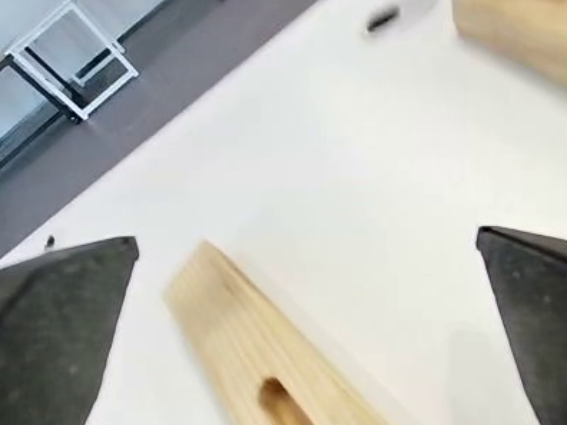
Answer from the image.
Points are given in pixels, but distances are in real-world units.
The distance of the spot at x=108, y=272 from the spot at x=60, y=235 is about 15.5 inches.
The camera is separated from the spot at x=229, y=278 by 9.4 inches.
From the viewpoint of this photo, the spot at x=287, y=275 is 9.4 inches away.
